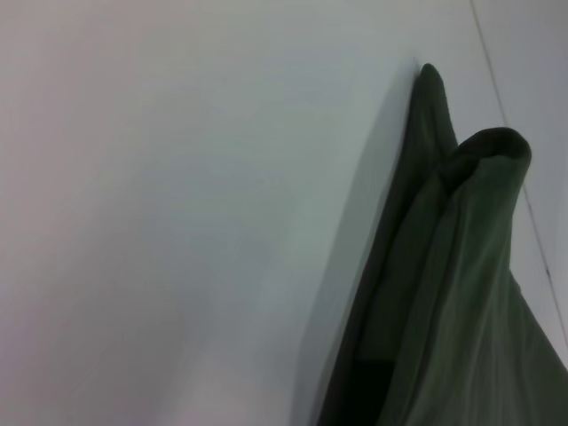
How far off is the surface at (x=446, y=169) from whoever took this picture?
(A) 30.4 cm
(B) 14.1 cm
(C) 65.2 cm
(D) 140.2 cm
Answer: (A) 30.4 cm
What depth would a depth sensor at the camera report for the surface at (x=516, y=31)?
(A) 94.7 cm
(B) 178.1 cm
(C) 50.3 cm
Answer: (C) 50.3 cm
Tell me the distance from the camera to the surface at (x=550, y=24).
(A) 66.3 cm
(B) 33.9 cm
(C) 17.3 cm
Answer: (A) 66.3 cm
